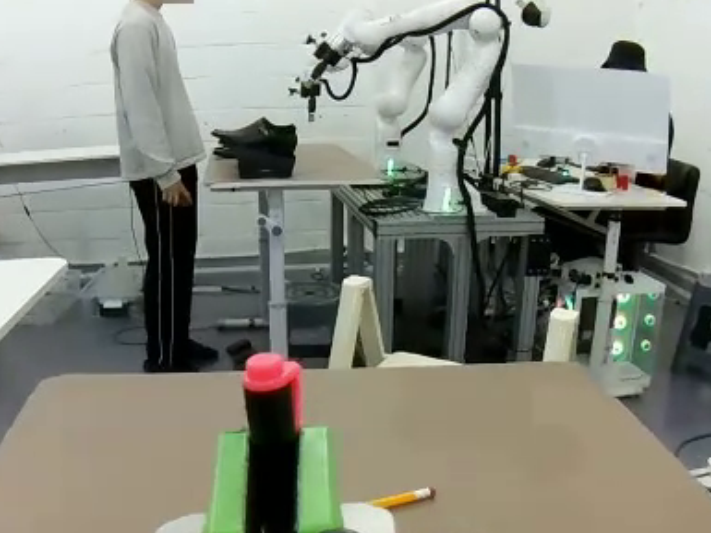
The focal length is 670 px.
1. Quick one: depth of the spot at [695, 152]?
350.1 centimeters
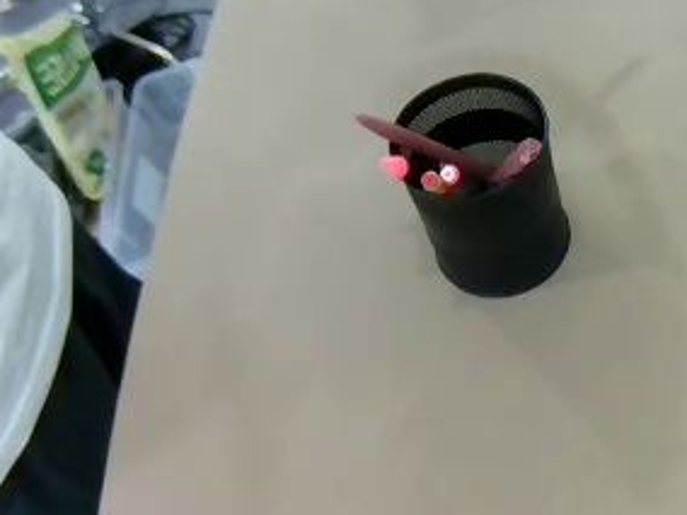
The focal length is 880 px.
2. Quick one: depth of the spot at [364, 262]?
54.4 centimeters
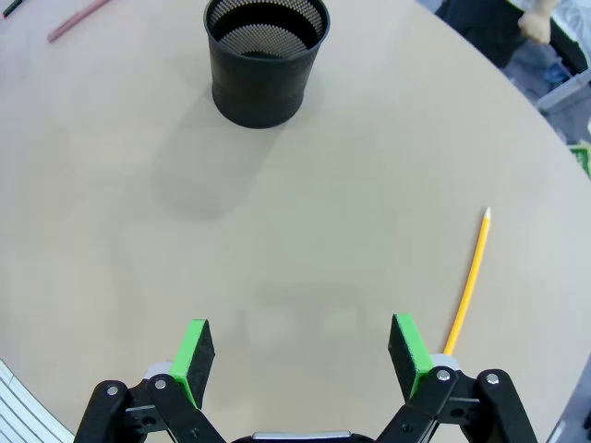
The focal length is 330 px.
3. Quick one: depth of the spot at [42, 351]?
22.2 centimeters
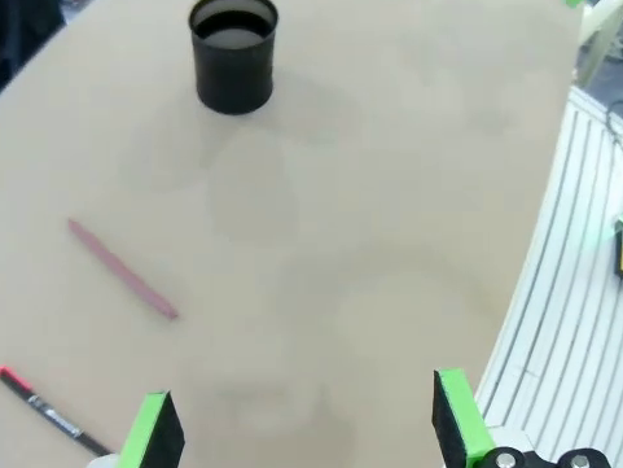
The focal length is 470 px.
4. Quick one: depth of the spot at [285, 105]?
48.3 centimeters
